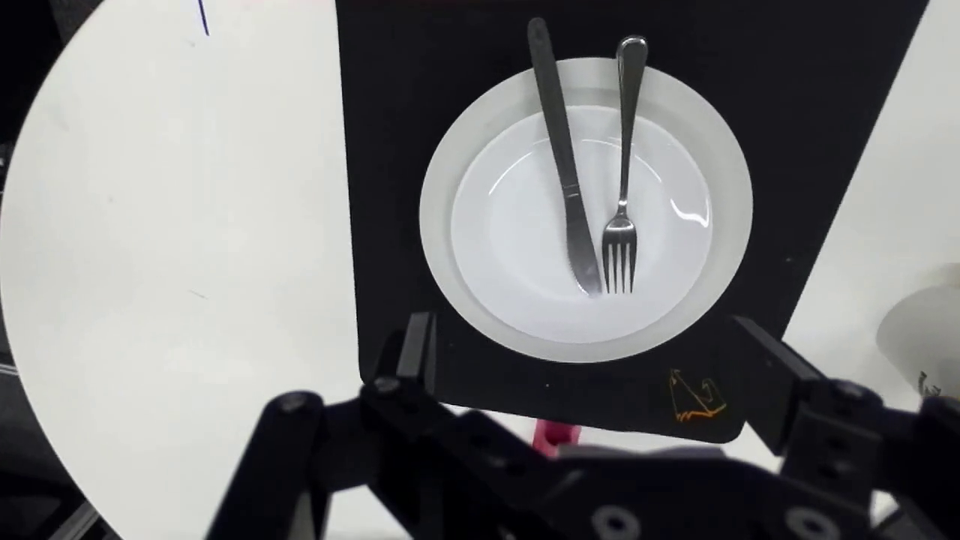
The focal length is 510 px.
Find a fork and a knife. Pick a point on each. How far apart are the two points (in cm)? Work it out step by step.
Fork: at (618, 244), depth: about 39.2 cm
Knife: at (581, 253), depth: about 39.6 cm
Difference across the image: about 2.8 cm
Depth difference = 39.6 - 39.2 = 0.4 cm
Straight-line distance = sqrt(difference across the image^2 + depth difference^2) = sqrt(2.8^2 + 0.4^2) = 2.8 cm
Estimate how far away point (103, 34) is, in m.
0.393
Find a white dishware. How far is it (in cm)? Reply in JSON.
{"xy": [688, 126], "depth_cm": 34.4}
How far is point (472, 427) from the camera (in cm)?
9.8
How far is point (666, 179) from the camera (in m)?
0.370
